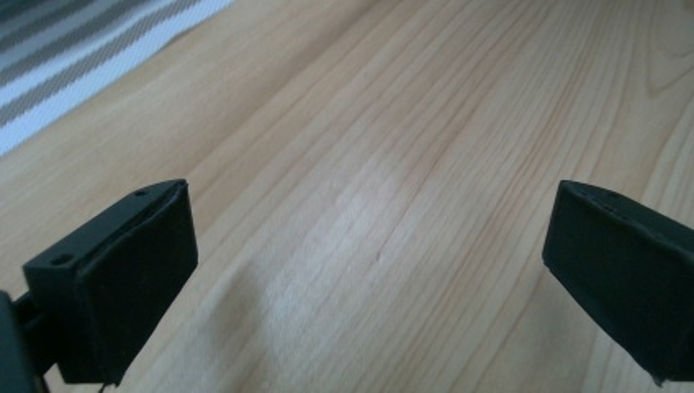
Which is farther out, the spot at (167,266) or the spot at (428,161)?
The spot at (428,161).
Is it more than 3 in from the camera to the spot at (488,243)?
Yes.
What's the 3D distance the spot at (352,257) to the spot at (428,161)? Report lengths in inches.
1.9 in.
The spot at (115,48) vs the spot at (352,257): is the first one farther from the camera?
Yes.
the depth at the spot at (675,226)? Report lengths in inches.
2.5 in.
